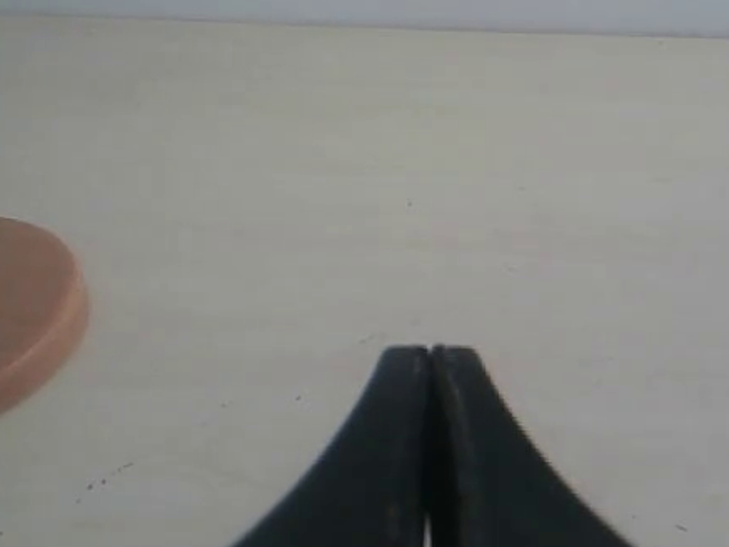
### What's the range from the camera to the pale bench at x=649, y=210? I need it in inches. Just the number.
17.7

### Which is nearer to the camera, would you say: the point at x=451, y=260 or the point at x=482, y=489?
point at x=482, y=489

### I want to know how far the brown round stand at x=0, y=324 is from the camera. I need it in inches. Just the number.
14.4

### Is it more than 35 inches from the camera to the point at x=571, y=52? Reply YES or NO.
NO

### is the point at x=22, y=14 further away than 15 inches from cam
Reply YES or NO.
YES

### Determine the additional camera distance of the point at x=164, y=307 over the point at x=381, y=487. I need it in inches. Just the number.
12.4

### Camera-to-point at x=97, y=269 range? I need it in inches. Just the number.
16.5

